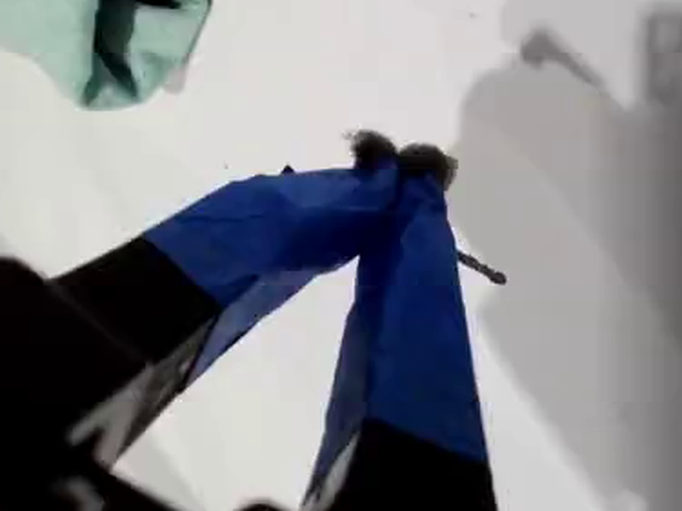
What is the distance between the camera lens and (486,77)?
0.203 meters

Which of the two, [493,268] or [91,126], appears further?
[91,126]

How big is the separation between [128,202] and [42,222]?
9.7 cm

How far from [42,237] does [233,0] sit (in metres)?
0.209

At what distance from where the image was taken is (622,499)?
0.197m

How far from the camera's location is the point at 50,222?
0.424 metres

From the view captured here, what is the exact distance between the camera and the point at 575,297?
0.196 m

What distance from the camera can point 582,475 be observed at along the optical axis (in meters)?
0.204

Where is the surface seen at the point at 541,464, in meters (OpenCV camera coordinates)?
(0.048, 0.050, 0.214)

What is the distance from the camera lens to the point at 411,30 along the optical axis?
21.8 cm

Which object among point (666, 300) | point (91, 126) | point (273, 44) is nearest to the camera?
point (666, 300)

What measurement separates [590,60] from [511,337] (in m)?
0.068

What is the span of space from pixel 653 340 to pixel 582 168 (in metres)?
0.039

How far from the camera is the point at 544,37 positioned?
188 millimetres

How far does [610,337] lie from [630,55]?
0.060m

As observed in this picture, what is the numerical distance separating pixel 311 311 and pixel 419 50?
93mm

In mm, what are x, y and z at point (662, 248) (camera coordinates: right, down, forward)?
(64, -1, 177)

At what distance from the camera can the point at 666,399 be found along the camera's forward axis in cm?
18.3

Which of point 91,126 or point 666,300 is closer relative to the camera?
point 666,300

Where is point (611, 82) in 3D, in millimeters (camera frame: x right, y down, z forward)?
(55, -35, 178)

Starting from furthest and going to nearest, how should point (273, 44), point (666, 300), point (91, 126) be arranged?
point (91, 126), point (273, 44), point (666, 300)

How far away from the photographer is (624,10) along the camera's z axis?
0.568 feet

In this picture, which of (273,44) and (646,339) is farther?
(273,44)
